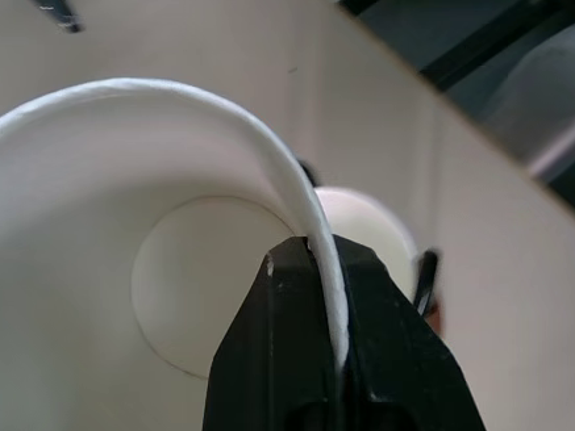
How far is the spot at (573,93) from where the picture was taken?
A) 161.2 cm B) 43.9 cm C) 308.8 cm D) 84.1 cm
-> B
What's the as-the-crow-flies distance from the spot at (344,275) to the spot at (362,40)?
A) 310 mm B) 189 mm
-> A
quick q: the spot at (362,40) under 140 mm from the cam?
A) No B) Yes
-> A
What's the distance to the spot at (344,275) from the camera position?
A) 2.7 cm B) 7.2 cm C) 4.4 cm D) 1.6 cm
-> B
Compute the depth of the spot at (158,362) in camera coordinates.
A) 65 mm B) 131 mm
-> B
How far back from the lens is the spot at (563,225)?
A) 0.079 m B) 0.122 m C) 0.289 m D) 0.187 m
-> C
